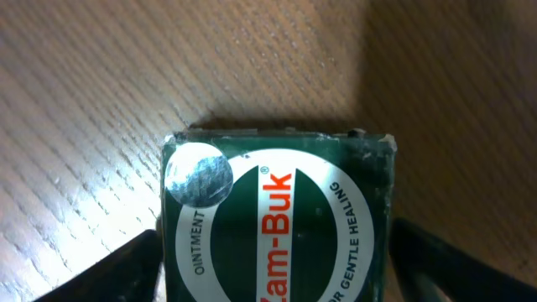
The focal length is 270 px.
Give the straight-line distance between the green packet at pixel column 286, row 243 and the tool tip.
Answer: about 2.5 cm
